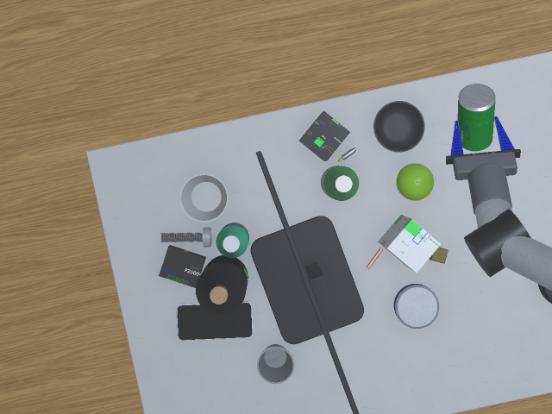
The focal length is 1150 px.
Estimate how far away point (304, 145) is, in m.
2.209
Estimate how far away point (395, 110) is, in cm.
222.7
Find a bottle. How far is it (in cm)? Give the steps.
Position in the image: (222, 285)
Endpoints: (197, 280), (246, 290)
Size in pixels = √((246 - 197)² + (290 - 280)²) = 50 px
Physical size ≈ 8.6 cm
Depth = focal length · physical size / size in pixels = 1150 · 8.6 / 50 = 197.8 cm
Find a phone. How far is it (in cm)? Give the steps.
Position in the image: (212, 325)
Endpoints: (177, 322), (252, 319)
Size in pixels = √((252 - 177)² + (322 - 319)²) = 75 px
Physical size ≈ 14.6 cm
Depth = focal length · physical size / size in pixels = 1150 · 14.6 / 75 = 223.9 cm
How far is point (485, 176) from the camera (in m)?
1.986
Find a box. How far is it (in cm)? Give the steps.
Position in the image: (182, 266)
Endpoints: (177, 281), (187, 251)
Size in pixels = √((187 - 177)² + (281 - 251)²) = 32 px
Physical size ≈ 6.1 cm
Depth = focal length · physical size / size in pixels = 1150 · 6.1 / 32 = 219.2 cm
